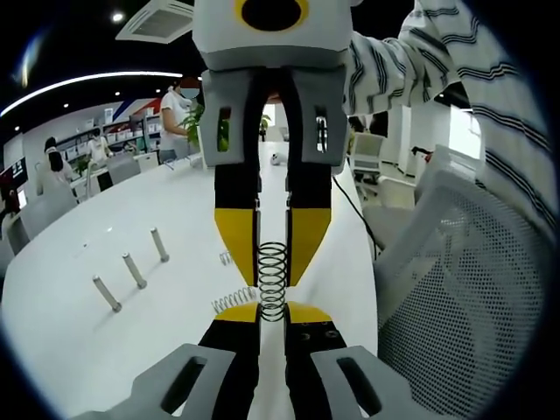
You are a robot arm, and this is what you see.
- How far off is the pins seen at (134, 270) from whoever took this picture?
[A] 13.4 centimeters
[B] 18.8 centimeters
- [B] 18.8 centimeters
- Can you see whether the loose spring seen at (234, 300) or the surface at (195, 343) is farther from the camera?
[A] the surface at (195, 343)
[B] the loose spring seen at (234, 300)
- [B] the loose spring seen at (234, 300)
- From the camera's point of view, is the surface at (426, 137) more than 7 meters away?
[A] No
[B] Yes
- [A] No
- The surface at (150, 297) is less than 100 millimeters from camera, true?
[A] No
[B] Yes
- [A] No
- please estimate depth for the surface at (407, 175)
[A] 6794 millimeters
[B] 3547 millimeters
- [B] 3547 millimeters
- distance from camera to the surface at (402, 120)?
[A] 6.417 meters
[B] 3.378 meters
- [B] 3.378 meters
